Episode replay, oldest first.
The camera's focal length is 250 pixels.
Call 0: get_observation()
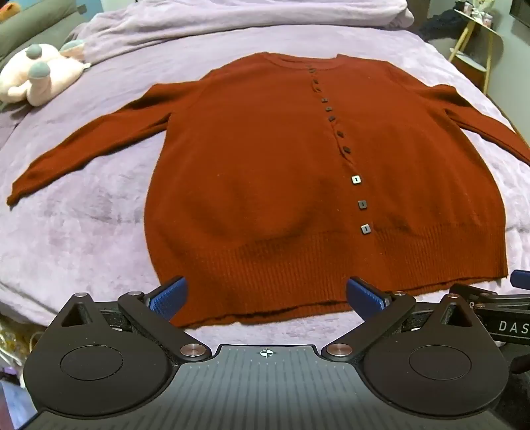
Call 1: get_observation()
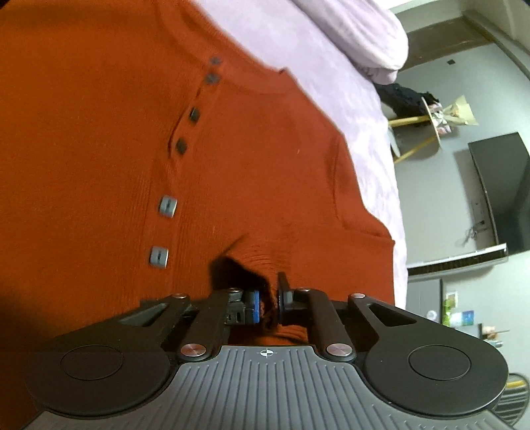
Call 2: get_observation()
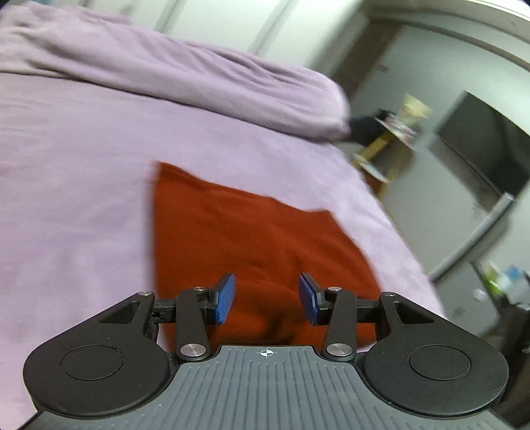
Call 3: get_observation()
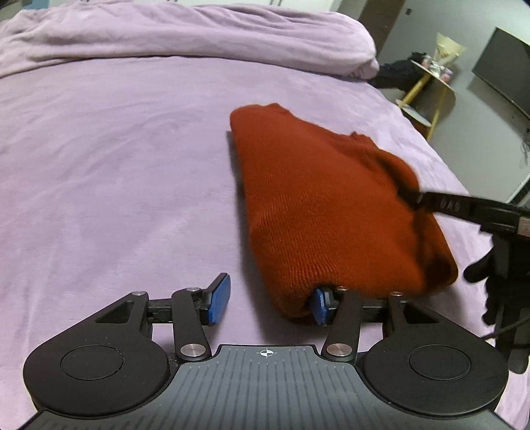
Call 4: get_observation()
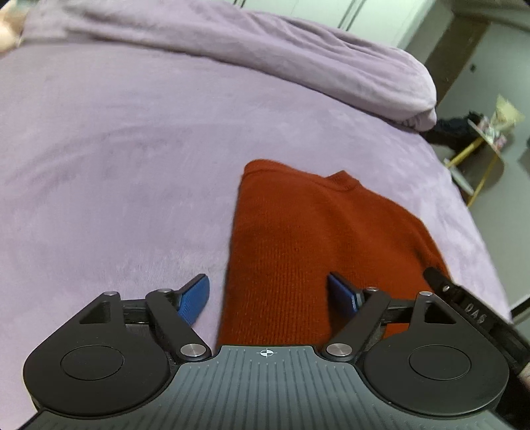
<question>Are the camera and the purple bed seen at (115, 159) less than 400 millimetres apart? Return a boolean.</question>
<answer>true</answer>
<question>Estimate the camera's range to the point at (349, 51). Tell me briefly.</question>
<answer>Close to 554 millimetres.</answer>
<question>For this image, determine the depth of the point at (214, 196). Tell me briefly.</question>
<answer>Estimated at 201 millimetres.</answer>
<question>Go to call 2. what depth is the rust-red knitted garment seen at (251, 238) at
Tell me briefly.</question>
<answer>Estimated at 303 millimetres.</answer>
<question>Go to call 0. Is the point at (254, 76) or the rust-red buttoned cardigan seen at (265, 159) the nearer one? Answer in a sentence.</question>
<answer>It's the rust-red buttoned cardigan seen at (265, 159).</answer>
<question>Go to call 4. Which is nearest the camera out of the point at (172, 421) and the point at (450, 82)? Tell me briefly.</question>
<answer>Should be the point at (172, 421).</answer>
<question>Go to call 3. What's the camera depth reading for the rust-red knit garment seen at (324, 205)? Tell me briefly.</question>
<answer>147 millimetres, roughly.</answer>
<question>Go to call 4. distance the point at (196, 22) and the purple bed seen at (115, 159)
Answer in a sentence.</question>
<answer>It comes to 471 millimetres.</answer>
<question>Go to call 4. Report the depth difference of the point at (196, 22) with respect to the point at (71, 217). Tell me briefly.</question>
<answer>Around 284 millimetres, I think.</answer>
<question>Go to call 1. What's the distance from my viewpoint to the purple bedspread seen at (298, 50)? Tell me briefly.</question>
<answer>340 millimetres, roughly.</answer>
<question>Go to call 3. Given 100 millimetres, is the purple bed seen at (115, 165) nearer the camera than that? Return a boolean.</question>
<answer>false</answer>
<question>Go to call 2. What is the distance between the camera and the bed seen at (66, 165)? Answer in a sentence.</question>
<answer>The bed seen at (66, 165) sits about 259 millimetres away.</answer>
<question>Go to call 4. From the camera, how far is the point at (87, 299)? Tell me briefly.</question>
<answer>Roughly 114 millimetres.</answer>
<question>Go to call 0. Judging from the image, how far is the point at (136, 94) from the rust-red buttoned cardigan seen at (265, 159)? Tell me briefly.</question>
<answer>Best guess: 369 millimetres.</answer>
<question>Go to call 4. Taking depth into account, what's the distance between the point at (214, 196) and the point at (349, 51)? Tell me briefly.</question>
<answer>Roughly 647 millimetres in a straight line.</answer>
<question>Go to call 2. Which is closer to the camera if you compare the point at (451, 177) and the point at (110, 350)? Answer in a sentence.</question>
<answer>I'd say the point at (110, 350).</answer>
